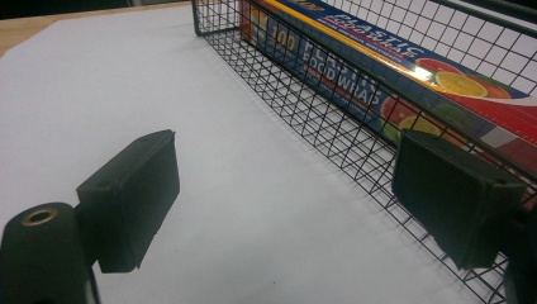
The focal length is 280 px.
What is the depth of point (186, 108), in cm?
23.2
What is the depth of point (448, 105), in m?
0.166
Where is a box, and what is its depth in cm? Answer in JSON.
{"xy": [481, 107], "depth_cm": 16.1}
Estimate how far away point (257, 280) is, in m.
0.138
